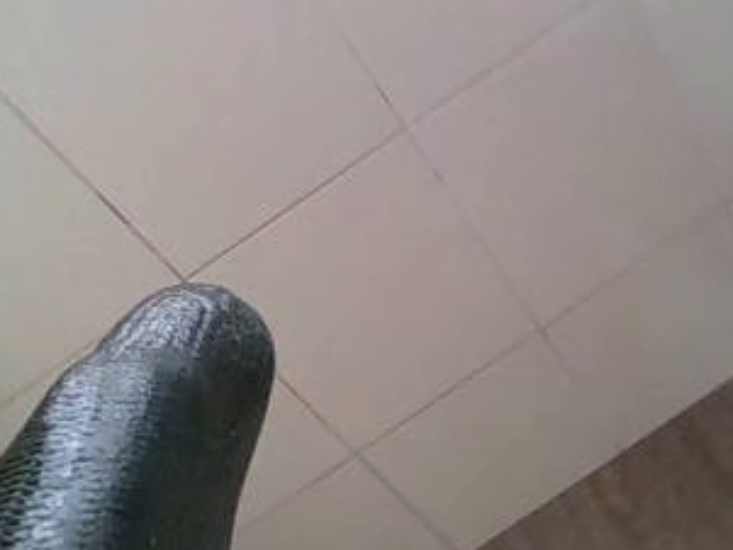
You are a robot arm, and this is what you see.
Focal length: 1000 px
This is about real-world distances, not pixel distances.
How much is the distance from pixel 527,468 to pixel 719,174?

0.343 metres

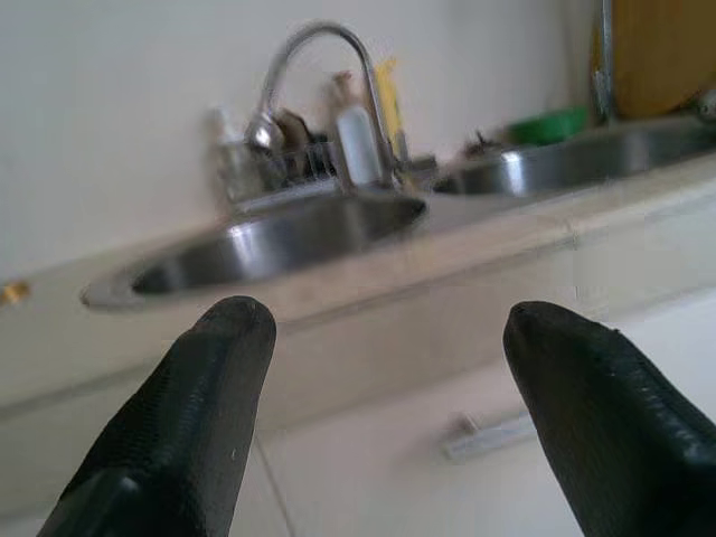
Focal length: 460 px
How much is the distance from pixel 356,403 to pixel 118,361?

0.156 metres

